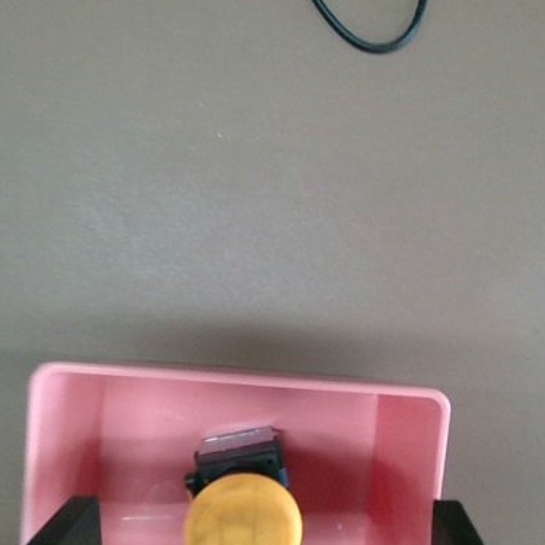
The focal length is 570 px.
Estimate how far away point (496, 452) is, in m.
0.277
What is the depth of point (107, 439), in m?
0.254
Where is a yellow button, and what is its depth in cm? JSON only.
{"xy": [244, 518], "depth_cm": 18.4}
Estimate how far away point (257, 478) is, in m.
0.189
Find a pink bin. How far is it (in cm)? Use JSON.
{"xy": [115, 433], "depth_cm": 25.5}
